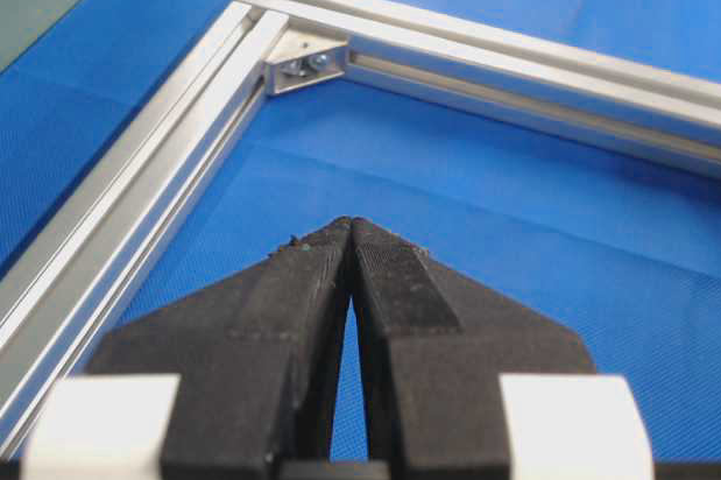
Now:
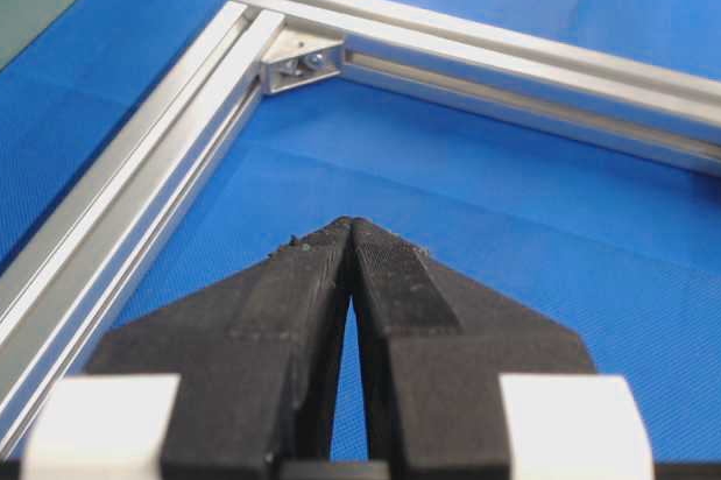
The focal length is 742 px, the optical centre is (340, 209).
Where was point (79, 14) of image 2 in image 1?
[83, 14]
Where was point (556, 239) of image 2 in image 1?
[556, 240]
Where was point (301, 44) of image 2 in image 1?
[305, 45]
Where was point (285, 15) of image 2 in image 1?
[289, 16]
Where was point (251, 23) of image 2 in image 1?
[255, 24]
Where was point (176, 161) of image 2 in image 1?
[179, 162]
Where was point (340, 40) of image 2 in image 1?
[344, 41]
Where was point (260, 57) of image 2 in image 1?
[264, 58]
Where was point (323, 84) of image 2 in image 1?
[326, 85]
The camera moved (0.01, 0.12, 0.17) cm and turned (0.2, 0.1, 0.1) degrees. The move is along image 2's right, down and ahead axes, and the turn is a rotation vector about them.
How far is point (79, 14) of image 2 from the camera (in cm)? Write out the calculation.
Match in image 1: (83, 14)
Lens distortion: small
With the camera's turn undone = (83, 14) rotated by (-0.2, -0.1, -0.1) degrees = (81, 17)
Shift in y = 17 − 14 = 3 px, too small to triangulate
Depth by eye ≈ 37.7 cm
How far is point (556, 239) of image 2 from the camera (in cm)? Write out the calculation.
Match in image 1: (556, 240)
Lens distortion: small
With the camera's turn undone = (556, 240) rotated by (-0.2, -0.1, -0.1) degrees = (555, 242)
Shift in y = 242 − 239 = 3 px, too small to triangulate
Depth by eye ≈ 29.3 cm
